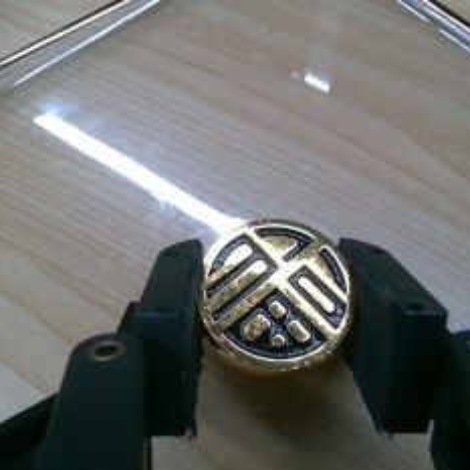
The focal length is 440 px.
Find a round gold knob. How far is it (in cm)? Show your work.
Location: (275, 289)
Endpoints: (275, 220), (275, 372)
Span in pixels = 372 − 220 = 152 px
Actual span ≈ 3.1 cm
Distance = focal length × actual span / span in pixels = 440 × 3.1 / 152 = 9.0 cm
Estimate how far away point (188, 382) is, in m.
0.073
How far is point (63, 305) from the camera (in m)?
0.120
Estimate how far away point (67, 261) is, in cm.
12.6
